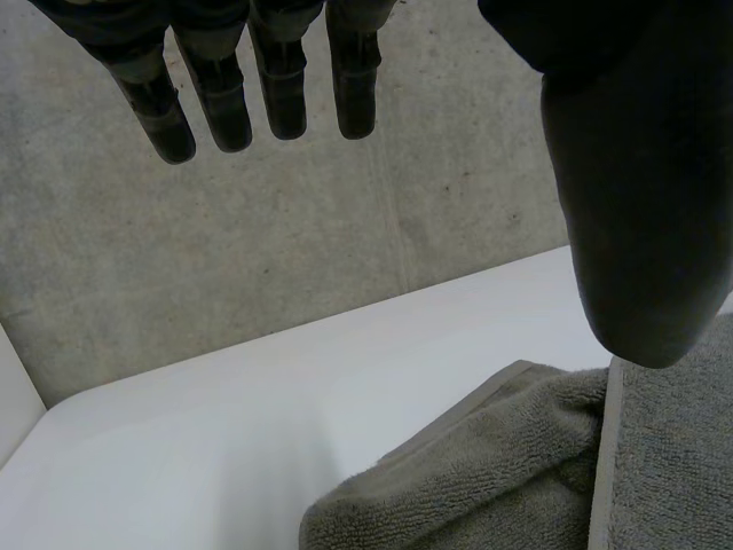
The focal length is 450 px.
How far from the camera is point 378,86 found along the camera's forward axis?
2.136ft

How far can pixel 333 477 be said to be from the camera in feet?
1.32

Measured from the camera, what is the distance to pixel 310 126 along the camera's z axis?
0.64m

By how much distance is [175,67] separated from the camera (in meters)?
0.58

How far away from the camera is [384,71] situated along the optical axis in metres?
0.65

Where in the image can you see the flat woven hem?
(604, 460)
